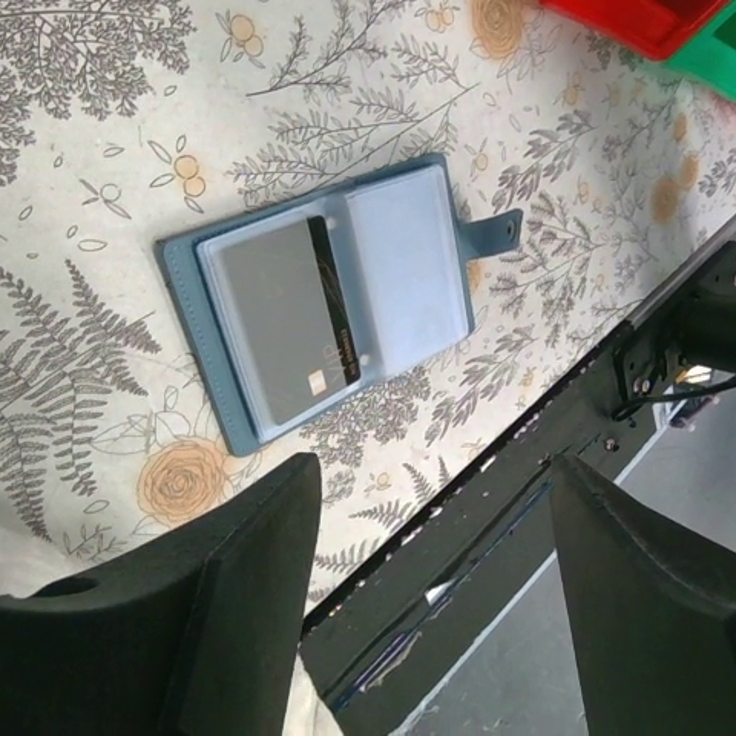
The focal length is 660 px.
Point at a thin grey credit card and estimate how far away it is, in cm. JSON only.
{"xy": [279, 267], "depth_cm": 28.9}
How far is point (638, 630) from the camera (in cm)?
8.3
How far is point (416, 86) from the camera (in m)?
0.330
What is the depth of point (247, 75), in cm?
27.1
